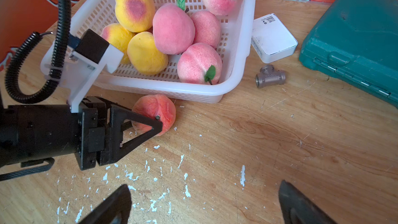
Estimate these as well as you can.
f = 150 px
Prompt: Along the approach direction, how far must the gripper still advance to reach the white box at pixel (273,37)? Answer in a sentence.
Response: In the gripper's forward direction, the gap from the tips to the white box at pixel (273,37) measures 28.0 centimetres.

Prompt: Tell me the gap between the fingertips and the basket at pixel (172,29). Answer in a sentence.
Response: From the fingertips, the distance to the basket at pixel (172,29) comes to 22.8 centimetres.

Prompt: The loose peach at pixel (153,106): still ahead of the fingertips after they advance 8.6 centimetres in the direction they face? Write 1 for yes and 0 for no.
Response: 1

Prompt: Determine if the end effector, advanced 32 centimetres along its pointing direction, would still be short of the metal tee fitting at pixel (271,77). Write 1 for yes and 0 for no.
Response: 0

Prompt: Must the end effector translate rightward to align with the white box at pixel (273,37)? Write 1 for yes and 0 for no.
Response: 1

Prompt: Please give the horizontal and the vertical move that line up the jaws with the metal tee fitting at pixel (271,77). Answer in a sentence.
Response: The in-plane displacement between the gripper axis and the metal tee fitting at pixel (271,77) amounts to 11.7 centimetres to the right and 0.3 centimetres up.

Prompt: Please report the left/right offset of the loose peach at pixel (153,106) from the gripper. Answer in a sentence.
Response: The lateral move that lines the hand up with the loose peach at pixel (153,106) is 8.2 centimetres to the left.

